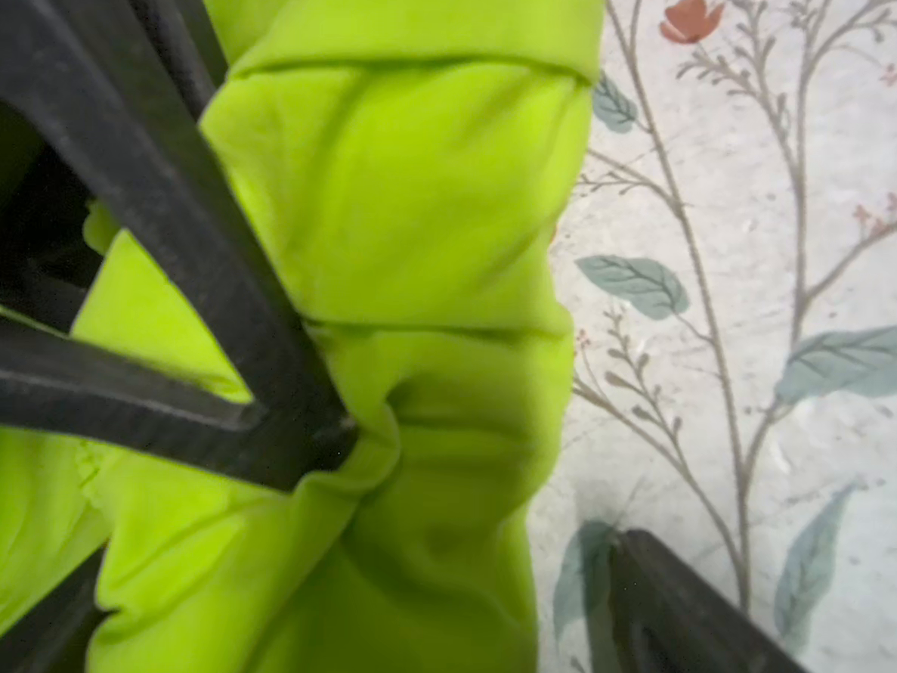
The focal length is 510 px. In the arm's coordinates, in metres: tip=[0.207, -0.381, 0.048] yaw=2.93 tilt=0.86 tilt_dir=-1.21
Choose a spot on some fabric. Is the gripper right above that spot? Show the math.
Fabric: pixel (397, 116)
Spot straight below the gripper: (375, 555)
Error right in the picture ≈ 0.027 m
Error up in the picture ≈ 0.059 m
Picture right, in the arm's axes = (cos(yaw), sin(yaw)) = (cos(2.93), sin(2.93)) = (-0.978, 0.210)
Picture up, in the arm's axes = (-sin(yaw), cos(yaw)) = (-0.210, -0.978)
Move = error right × picture right + error up × picture up = 0.027 × (-0.978, 0.210) + 0.059 × (-0.210, -0.978) = (-0.039, -0.052) m
Goal = tip + move = (0.207, -0.381) + (-0.039, -0.052) = (0.168, -0.433) m
Length of the move = √((-0.039)² + (-0.052)²) = 0.065 m
Lined up (within 0.02 m)? 0.065 ≥ 0.02, so no
